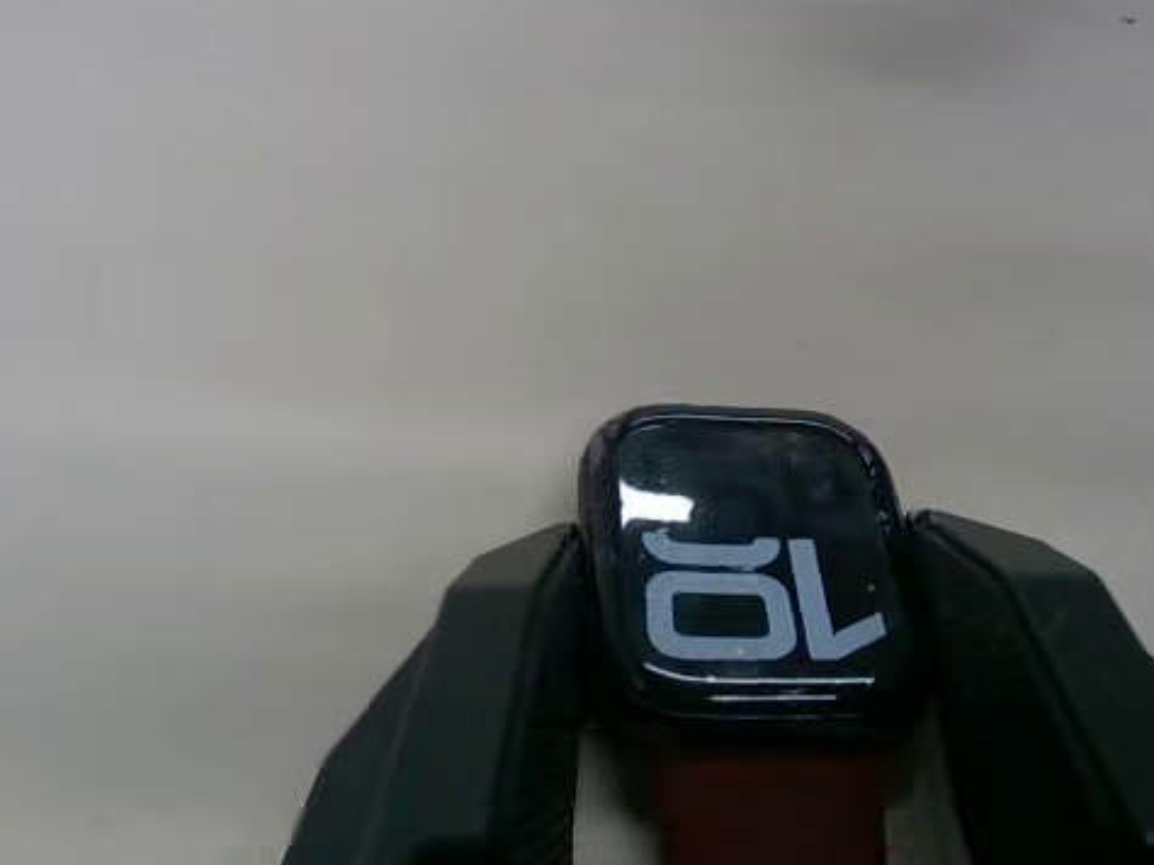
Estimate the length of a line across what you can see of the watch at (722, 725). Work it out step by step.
Actual size: about 2.8 cm
Edge pixels: (614, 734), (919, 711)
Size in the image = sqrt((919 - 614)^2 + (734 - 711)^2) = 306 px
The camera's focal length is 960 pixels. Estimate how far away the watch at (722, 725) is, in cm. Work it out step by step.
Distance from the camera = focal length * actual size / size in the image = 960 * 2.8 / 306 = 8.8 cm
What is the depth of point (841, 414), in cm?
12.2
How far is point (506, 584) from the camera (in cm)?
8.3
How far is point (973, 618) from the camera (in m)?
0.082
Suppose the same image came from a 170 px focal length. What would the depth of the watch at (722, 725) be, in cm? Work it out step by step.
Distance from the camera = focal length * actual size / size in the image = 170 * 2.8 / 306 = 1.6 cm
